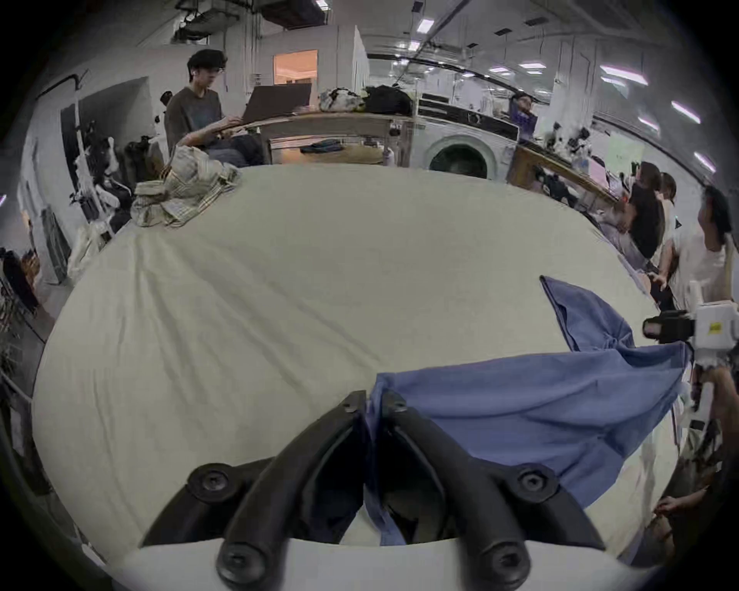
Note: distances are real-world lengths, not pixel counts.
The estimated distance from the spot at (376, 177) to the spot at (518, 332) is 53.7 cm.
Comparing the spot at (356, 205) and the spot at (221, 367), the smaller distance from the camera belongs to the spot at (221, 367).
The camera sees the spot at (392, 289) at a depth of 27.3 cm.
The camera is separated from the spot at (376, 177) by 57.0 cm.
